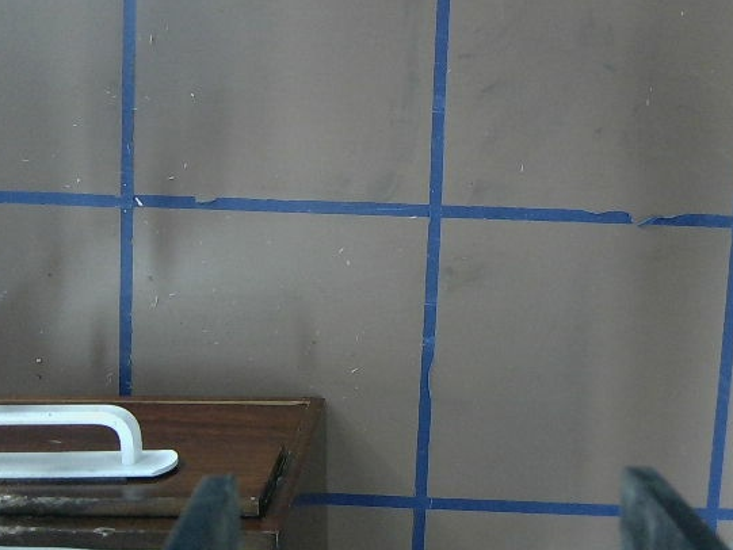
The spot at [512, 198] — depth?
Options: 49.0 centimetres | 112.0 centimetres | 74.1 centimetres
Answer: 49.0 centimetres
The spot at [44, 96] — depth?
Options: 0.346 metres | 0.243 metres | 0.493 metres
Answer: 0.493 metres
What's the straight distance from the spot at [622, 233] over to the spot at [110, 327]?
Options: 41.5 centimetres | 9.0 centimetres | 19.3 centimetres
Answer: 41.5 centimetres
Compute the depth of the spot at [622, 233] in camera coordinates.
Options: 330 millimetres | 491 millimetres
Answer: 491 millimetres
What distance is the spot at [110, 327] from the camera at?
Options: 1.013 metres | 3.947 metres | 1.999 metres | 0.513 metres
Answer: 0.513 metres
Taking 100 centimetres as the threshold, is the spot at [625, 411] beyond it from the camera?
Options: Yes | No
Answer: No
